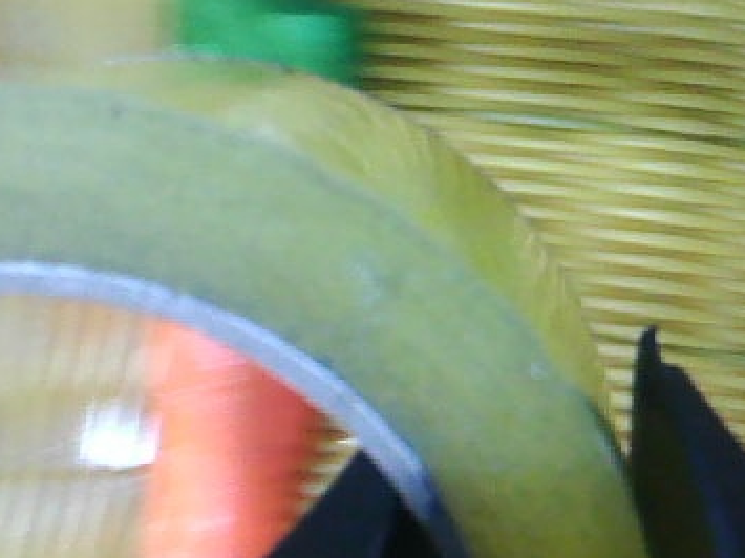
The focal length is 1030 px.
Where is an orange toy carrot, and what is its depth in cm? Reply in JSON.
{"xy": [240, 437], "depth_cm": 22.0}
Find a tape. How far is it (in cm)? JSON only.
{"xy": [248, 204], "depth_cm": 8.2}
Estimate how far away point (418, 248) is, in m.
0.08
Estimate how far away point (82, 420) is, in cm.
22.7
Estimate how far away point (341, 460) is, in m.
0.23
